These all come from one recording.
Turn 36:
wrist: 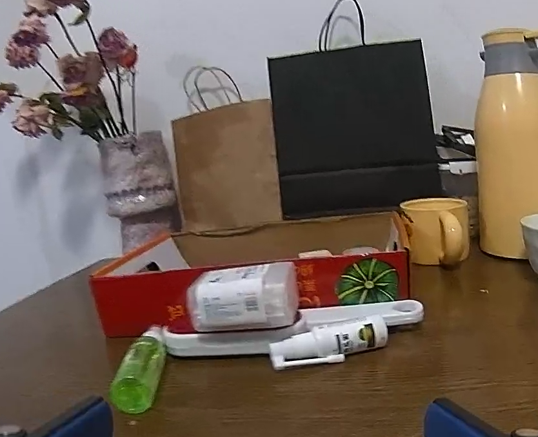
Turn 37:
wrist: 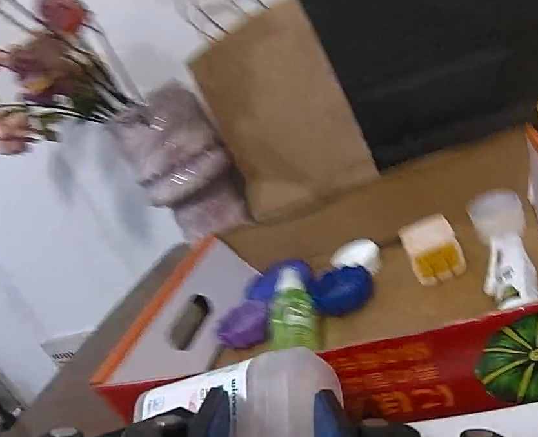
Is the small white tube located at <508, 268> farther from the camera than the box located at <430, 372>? Yep
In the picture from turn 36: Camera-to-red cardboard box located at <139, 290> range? It's 473 mm away.
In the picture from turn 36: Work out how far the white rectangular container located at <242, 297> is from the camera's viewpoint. Maybe 381 mm.
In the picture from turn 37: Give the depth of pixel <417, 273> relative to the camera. About 345 mm.
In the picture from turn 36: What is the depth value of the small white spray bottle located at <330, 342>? 368 mm from the camera.
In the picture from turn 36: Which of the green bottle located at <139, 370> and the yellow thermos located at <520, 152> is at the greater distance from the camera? The yellow thermos is further away.
